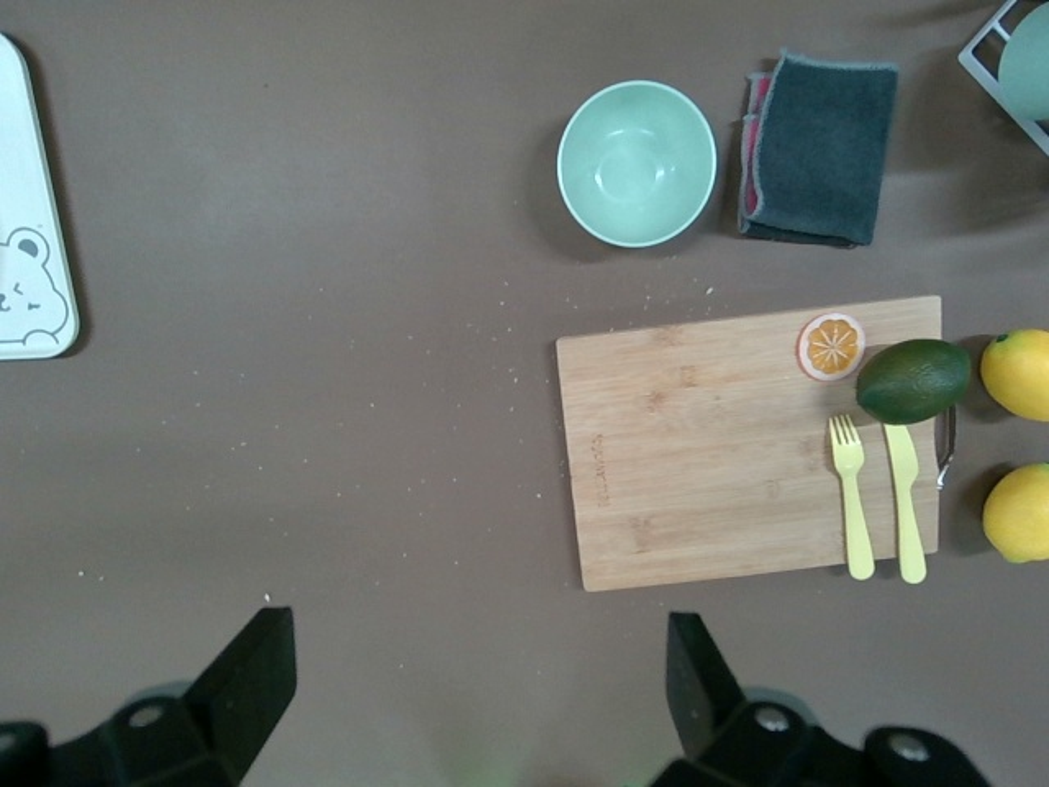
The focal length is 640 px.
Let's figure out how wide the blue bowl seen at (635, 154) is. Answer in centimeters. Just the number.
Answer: 11.9
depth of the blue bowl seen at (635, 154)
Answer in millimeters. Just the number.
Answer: 511
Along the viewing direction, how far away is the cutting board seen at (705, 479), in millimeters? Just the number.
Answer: 567
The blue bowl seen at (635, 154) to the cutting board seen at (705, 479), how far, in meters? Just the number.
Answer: 0.284
